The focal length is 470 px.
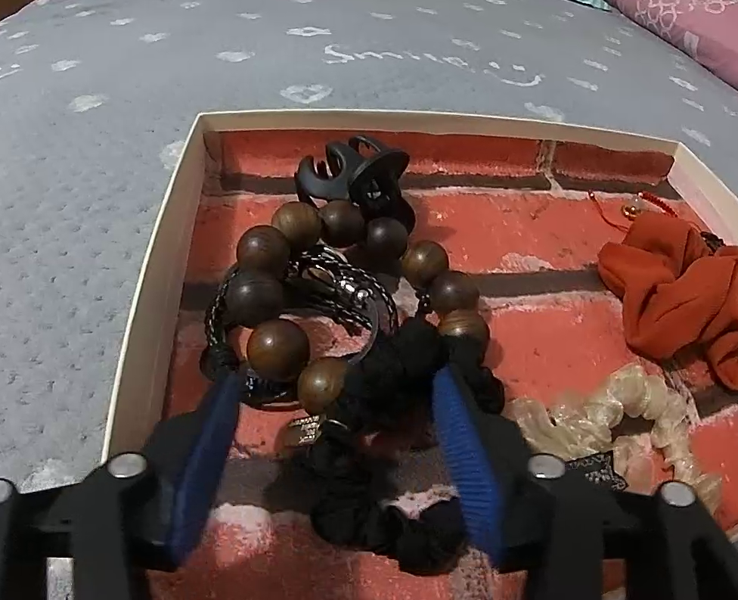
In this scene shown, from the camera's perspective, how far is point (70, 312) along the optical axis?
0.547 feet

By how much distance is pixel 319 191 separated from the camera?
0.620 ft

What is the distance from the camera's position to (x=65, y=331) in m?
0.160

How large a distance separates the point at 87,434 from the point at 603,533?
0.151 metres

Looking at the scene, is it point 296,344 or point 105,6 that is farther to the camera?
point 105,6

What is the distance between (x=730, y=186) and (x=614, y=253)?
255mm

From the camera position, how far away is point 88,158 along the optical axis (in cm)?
25.0

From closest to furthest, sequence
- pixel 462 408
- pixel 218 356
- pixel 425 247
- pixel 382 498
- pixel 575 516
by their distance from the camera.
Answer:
pixel 575 516 → pixel 462 408 → pixel 382 498 → pixel 218 356 → pixel 425 247

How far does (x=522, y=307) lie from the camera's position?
0.192 m

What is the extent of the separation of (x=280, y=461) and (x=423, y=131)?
0.628ft

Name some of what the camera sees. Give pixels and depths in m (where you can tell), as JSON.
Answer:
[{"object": "black scrunchie", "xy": [396, 371], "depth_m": 0.125}, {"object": "wooden bead bracelet", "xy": [328, 265]}, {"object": "shallow white-walled box", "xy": [154, 272], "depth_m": 0.148}]

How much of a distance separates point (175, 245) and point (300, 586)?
13.2 cm

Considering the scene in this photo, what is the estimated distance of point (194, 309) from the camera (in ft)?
0.569

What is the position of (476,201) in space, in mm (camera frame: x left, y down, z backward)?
(-58, -52, -243)

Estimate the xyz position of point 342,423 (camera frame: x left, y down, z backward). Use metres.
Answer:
(0.007, 0.033, -0.124)

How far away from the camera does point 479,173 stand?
0.868 feet

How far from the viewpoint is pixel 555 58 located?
523 mm

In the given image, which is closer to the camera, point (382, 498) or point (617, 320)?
point (382, 498)
